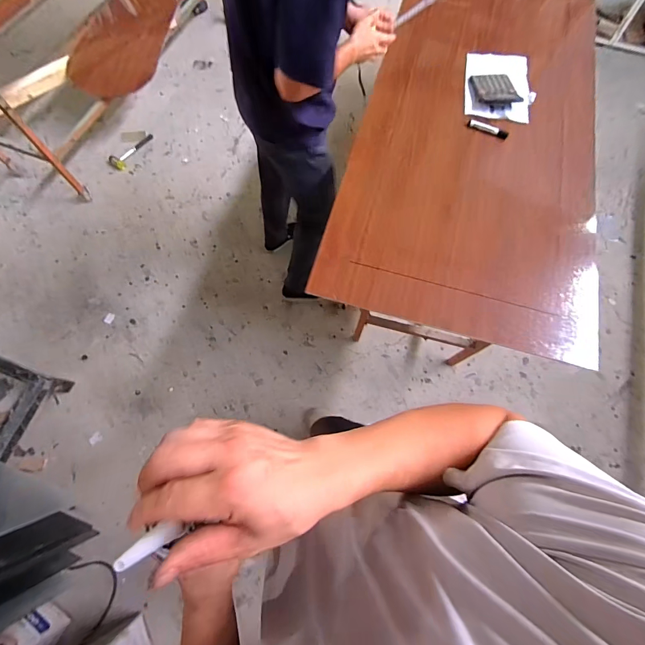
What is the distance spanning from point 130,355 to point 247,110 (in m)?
1.26

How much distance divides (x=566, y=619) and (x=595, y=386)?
1856 millimetres

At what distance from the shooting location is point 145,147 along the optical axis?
2.14 m

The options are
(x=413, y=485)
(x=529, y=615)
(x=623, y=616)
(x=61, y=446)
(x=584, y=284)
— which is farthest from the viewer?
(x=61, y=446)

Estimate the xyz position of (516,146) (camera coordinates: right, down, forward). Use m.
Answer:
(0.631, -0.573, 1.094)

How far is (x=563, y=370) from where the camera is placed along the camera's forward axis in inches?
63.82

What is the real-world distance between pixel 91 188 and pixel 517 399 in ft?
8.60

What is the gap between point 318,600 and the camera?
0.976 feet

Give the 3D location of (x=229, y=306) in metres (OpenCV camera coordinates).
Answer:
(-0.485, -0.085, 1.761)

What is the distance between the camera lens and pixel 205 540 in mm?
230

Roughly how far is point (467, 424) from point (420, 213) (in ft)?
2.58

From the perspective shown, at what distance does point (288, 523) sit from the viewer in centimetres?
23.9

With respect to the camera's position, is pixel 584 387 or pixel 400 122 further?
pixel 584 387

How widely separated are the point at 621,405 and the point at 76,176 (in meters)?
3.18

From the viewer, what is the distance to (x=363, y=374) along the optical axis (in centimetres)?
160.5

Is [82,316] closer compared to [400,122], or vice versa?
[400,122]

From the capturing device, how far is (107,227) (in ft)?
6.37

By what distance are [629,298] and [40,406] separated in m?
2.91

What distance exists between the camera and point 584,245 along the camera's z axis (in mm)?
952

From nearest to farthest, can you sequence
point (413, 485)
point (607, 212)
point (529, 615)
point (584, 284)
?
1. point (529, 615)
2. point (413, 485)
3. point (584, 284)
4. point (607, 212)

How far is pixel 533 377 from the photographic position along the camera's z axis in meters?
1.63

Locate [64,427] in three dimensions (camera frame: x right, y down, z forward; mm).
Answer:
(-1172, 477, 1526)

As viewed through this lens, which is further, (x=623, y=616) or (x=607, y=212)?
(x=607, y=212)
